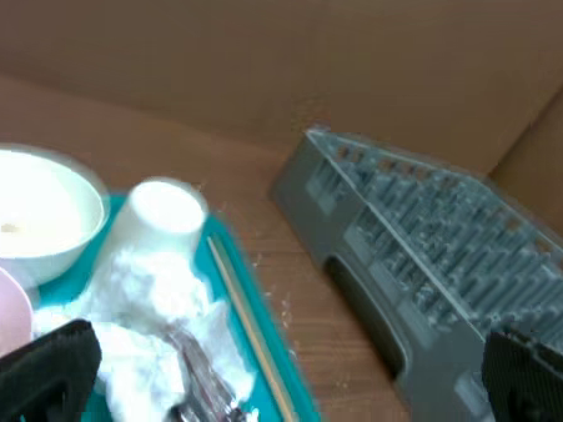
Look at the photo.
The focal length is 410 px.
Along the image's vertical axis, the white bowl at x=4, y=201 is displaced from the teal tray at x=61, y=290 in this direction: up.
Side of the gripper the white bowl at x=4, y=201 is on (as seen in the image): left
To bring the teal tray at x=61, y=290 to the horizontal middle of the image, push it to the right.
